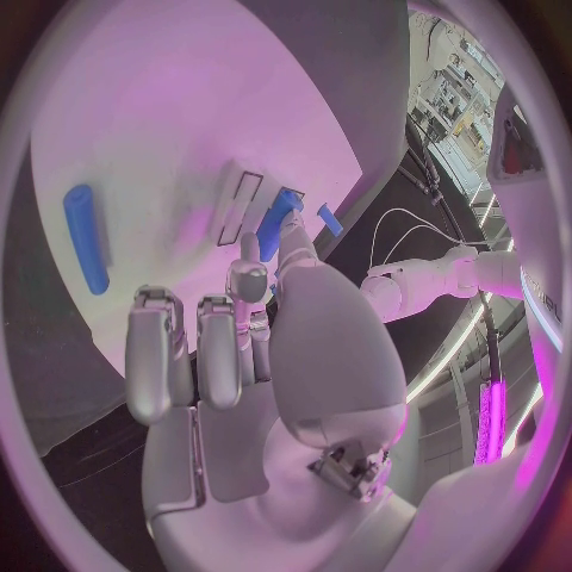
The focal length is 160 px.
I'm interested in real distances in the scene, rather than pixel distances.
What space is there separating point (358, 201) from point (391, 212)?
0.312 m

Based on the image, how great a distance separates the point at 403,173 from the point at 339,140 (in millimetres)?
631

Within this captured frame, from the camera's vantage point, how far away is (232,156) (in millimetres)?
88

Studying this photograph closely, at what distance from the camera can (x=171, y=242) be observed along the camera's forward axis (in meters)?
0.098

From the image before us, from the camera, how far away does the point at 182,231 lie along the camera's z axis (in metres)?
0.100

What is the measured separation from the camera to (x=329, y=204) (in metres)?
0.256

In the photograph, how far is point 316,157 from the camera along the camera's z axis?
5.70 inches

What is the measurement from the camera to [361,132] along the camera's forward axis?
0.533 ft

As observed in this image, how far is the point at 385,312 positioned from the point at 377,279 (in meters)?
0.063

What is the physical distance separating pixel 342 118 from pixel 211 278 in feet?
0.642

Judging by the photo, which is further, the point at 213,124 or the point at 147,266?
the point at 147,266

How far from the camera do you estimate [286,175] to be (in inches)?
5.37

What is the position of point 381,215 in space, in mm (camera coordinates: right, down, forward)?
(438, -244, 593)

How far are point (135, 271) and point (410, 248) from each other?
0.819 metres

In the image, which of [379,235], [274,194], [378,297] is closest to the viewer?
[274,194]

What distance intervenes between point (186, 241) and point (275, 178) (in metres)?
0.086

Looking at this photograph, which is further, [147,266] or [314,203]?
[314,203]

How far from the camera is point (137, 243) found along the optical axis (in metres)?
0.077

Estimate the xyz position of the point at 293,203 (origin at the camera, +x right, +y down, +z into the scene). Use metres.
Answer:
(0.011, -0.054, 0.126)

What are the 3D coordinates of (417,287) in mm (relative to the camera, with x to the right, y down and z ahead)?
(330, 4, 307)

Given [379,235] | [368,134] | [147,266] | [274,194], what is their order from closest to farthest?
[147,266] → [274,194] → [368,134] → [379,235]

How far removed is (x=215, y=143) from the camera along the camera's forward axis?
7.4cm
